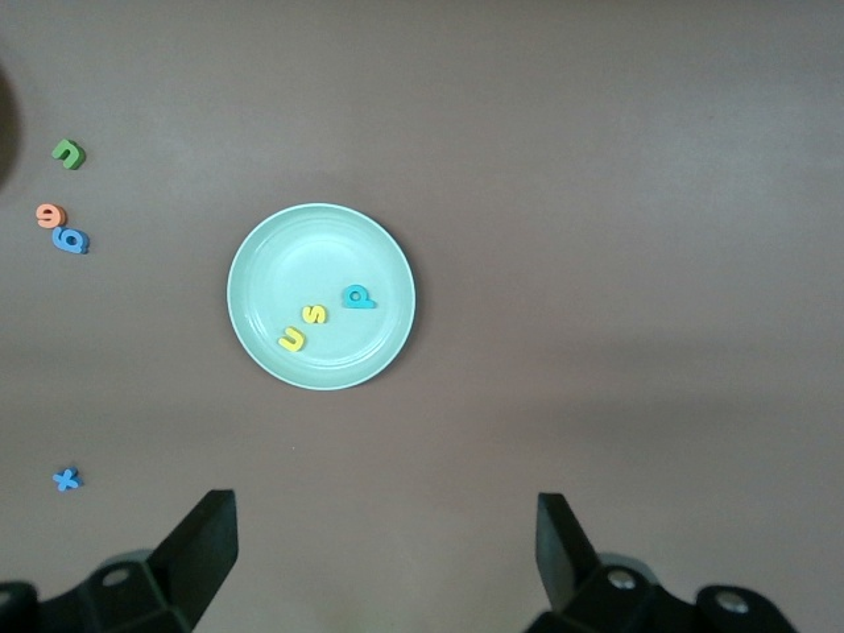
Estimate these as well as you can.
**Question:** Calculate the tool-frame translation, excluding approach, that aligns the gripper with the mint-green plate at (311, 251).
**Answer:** 11 cm to the left, 9 cm up

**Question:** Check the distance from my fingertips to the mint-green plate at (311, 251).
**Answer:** About 42 cm

